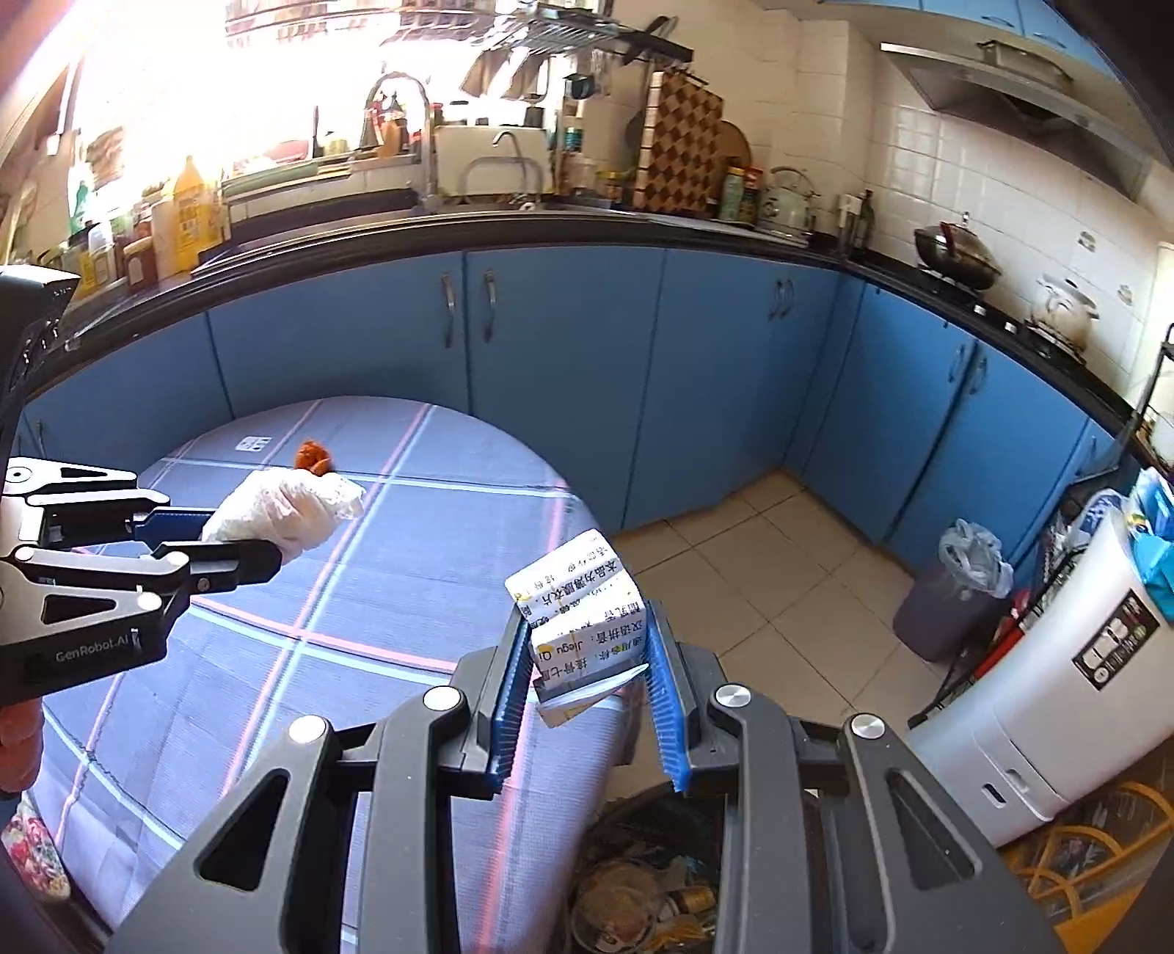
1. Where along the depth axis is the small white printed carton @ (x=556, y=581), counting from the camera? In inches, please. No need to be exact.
Approx. 5 in.
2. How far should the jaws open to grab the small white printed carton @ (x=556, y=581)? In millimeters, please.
Approx. 15 mm.
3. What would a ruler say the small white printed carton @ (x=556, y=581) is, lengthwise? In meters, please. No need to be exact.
Approx. 0.03 m.
